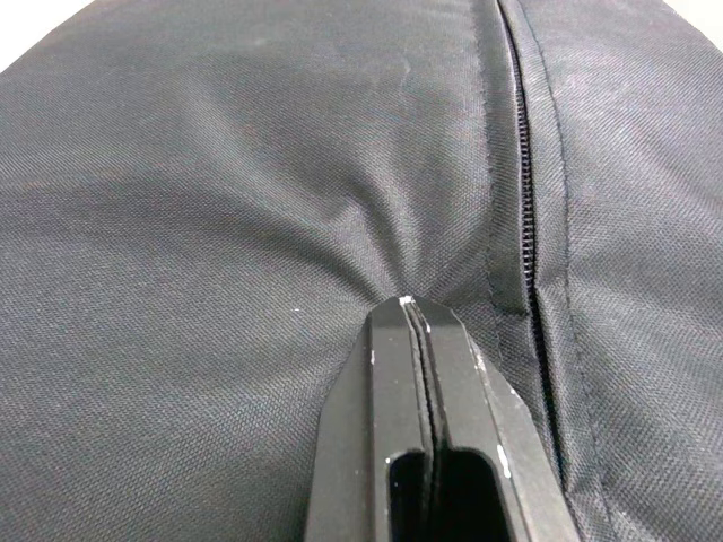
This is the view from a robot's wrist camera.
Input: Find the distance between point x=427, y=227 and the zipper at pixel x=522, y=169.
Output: 2.5 centimeters.
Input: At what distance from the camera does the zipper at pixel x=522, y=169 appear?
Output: 10.2 centimeters.
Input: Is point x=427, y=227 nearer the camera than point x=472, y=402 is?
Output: No.
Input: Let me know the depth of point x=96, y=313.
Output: 10.0 centimeters.
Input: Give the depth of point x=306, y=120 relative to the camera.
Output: 12.4 centimeters.
